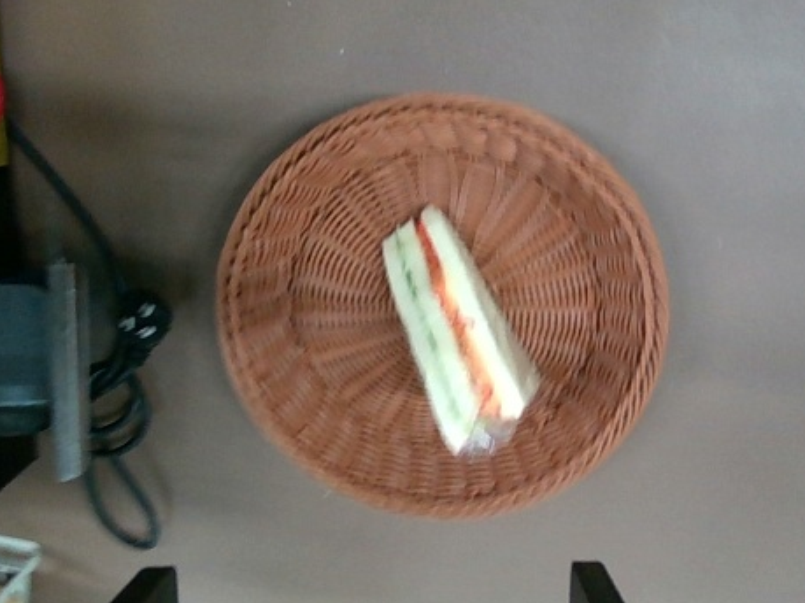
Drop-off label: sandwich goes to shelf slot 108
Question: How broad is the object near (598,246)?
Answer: 29.2 centimetres.

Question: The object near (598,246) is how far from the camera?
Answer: 45.2 centimetres.

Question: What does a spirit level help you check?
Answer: Whether a surface is level or plumb.

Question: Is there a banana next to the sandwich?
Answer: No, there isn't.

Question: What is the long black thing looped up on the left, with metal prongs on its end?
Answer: It's a power cord with a plug.

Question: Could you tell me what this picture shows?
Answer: A wrapped sandwich lies in a round brown woven basket on a plain greyish surface, with a black power cord and some equipment off to the left.

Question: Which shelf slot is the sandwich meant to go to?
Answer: Slot 108.

